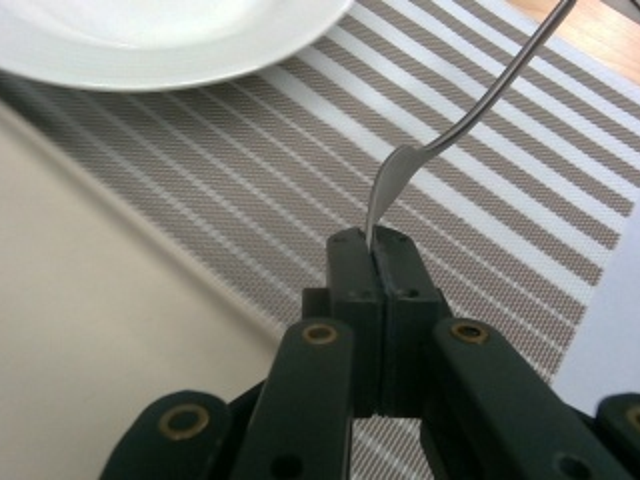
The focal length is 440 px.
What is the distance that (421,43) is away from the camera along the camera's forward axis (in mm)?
237

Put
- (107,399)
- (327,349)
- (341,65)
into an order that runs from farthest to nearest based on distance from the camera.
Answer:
(341,65) > (107,399) > (327,349)

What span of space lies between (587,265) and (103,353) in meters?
0.206

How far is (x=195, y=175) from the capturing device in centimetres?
18.6

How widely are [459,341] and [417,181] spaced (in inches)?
5.47

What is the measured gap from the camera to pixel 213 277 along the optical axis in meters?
0.168

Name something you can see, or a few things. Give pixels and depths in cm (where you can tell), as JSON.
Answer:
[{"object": "white deep plate", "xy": [123, 39]}, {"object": "thin metal utensil", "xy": [485, 107]}, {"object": "striped placemat", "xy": [463, 189], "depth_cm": 20.4}, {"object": "beige tray", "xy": [25, 279], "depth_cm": 15.8}]

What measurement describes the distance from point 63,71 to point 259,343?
0.122 metres

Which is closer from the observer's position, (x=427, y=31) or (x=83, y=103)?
(x=83, y=103)

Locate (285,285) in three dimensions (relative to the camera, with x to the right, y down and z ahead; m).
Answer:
(-0.014, 0.018, 0.173)

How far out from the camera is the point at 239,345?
0.159 metres

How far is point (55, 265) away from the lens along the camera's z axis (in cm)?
16.1

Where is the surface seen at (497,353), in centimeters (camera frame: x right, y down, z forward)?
(2.8, 1.8, 6.8)

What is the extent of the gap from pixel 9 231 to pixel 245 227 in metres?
0.087

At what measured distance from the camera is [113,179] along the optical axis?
0.588 feet

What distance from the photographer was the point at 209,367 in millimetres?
155

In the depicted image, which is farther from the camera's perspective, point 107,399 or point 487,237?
point 487,237

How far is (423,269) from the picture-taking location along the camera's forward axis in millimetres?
94
